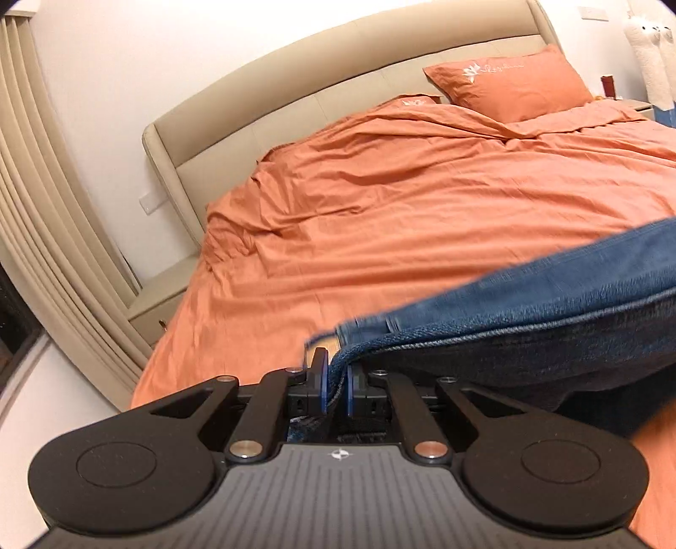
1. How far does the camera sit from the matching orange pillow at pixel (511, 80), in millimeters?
About 807 millimeters from the camera.
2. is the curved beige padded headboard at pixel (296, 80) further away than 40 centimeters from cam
Yes.
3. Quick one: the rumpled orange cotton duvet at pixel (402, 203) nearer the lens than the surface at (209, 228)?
Yes.
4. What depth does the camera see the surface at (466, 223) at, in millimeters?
519 millimeters from the camera.
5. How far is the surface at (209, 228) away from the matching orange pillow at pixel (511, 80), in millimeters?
1177 millimeters or so.
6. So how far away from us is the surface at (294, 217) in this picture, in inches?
About 32.3 inches from the camera.
